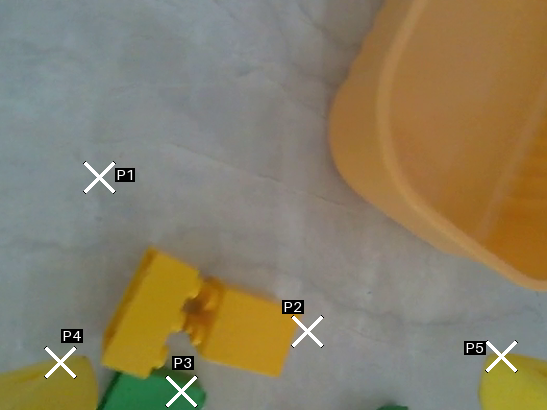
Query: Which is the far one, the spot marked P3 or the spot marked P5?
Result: Of the spot marked P3 and the spot marked P5, the more distant from the viewpoint is the spot marked P3.
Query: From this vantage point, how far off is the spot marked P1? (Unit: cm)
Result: The camera sees the spot marked P1 at a depth of 18 centimetres.
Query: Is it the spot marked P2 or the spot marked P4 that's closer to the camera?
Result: Looking at the spot marked P2 and the spot marked P4, the camera sits closer to the spot marked P4.
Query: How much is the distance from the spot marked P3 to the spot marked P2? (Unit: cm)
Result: Going straight from the spot marked P3 to the spot marked P2 covers 7 centimetres.
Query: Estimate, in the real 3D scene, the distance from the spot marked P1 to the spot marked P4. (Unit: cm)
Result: The distance of the spot marked P1 from the spot marked P4 is about 11 centimetres.
